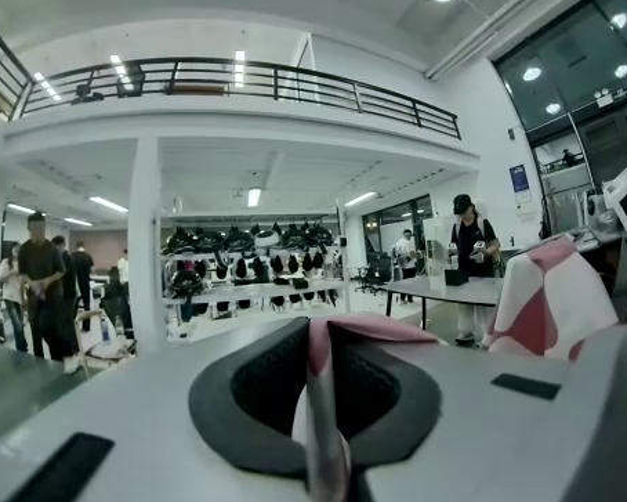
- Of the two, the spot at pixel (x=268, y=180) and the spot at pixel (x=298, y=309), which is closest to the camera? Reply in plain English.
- The spot at pixel (x=298, y=309) is nearer.
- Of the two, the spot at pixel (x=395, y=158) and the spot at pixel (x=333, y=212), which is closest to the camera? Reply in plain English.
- The spot at pixel (x=333, y=212) is nearer.
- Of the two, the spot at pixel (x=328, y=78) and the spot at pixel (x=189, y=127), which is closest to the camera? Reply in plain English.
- The spot at pixel (x=189, y=127) is nearer.
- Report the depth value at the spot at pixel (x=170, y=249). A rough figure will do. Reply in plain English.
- I'd say 1.8 m.
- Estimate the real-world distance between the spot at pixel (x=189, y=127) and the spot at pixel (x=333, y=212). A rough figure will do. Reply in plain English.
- Approximately 1.8 m.
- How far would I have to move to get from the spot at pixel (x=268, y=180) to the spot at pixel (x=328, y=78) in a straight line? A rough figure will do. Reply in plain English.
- My estimate is 1.9 m.
